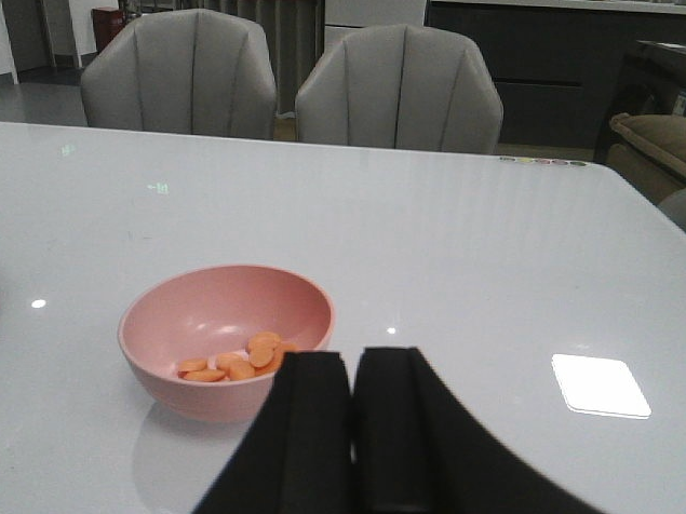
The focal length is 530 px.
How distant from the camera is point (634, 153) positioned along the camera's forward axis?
149.2 cm

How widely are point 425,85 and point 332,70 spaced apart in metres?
0.23

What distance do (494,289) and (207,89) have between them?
1099 mm

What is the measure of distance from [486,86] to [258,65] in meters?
0.55

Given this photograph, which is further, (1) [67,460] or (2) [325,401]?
(1) [67,460]

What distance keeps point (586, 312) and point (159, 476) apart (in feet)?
1.22

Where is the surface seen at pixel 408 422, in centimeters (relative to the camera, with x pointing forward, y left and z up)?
(9.4, -1.1, -2.9)

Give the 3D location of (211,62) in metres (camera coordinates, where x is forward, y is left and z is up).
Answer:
(1.356, 0.337, 0.499)

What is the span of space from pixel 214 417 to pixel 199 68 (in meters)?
1.25

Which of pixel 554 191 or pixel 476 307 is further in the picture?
pixel 554 191

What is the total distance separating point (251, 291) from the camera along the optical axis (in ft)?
1.35

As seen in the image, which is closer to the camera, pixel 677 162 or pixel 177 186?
pixel 177 186

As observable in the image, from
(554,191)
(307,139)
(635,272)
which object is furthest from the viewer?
(307,139)

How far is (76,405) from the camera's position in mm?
351

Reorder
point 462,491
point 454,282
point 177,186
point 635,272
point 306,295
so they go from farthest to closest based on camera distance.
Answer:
1. point 177,186
2. point 635,272
3. point 454,282
4. point 306,295
5. point 462,491

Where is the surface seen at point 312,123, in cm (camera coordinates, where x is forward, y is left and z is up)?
(125.1, 7.2, 31.6)

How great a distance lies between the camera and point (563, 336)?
44.7 centimetres

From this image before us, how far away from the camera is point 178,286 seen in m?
0.40

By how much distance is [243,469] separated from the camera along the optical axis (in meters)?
0.08

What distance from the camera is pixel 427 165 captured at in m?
0.83

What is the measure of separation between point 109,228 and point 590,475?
50.7 centimetres

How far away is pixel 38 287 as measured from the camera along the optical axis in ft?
1.54

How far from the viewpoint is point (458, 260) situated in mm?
555
